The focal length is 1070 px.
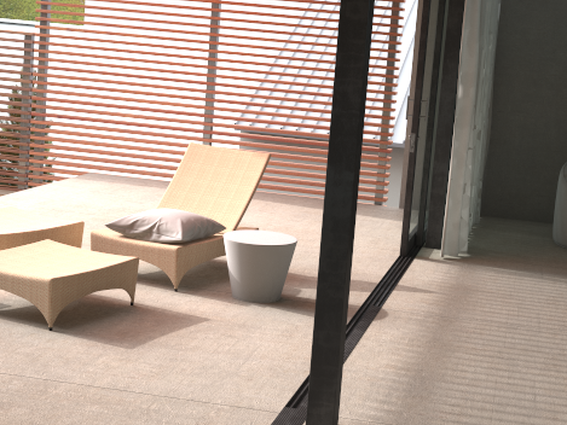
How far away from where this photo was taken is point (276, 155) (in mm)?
11242

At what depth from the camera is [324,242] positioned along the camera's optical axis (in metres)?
4.53

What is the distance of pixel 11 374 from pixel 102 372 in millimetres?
417

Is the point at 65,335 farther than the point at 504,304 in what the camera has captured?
No

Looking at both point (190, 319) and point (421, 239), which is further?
point (421, 239)

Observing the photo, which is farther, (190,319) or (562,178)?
(562,178)

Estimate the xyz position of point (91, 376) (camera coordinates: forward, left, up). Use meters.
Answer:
(5.28, 0.92, -0.78)

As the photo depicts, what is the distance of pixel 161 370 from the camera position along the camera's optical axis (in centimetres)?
543

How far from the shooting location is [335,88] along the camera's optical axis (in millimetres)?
4422

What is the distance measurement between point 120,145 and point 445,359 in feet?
21.6

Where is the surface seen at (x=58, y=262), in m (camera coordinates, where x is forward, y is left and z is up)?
(6.39, 1.30, -0.29)

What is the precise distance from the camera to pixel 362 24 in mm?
4354

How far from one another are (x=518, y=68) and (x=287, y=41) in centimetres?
239

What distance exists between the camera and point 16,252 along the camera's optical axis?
6520mm

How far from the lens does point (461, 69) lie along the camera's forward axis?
8254mm

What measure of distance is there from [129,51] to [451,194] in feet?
14.8

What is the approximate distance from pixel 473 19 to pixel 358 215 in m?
2.72

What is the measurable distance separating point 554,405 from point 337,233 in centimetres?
155

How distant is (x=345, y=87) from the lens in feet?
14.5

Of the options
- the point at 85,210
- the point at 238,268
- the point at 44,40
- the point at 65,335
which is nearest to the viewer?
the point at 65,335

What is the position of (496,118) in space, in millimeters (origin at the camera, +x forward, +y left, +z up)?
(10558, -2133, 940)

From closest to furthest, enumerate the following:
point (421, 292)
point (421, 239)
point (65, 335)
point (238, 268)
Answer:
point (65, 335), point (238, 268), point (421, 292), point (421, 239)

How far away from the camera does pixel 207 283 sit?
725 cm
